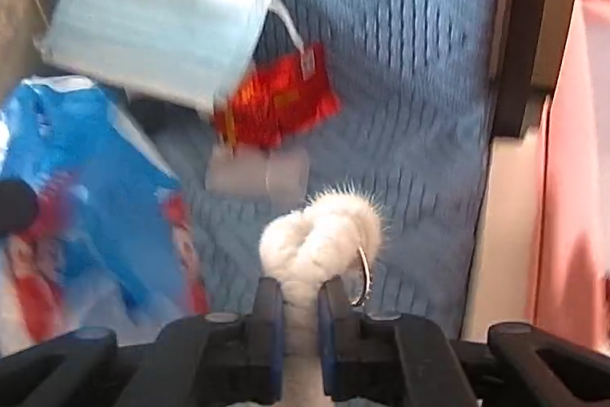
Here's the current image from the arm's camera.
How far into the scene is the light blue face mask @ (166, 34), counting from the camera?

About 40.1 cm

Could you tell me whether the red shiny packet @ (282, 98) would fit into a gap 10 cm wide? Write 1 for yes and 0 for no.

1

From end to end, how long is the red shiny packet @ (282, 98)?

About 8.2 cm

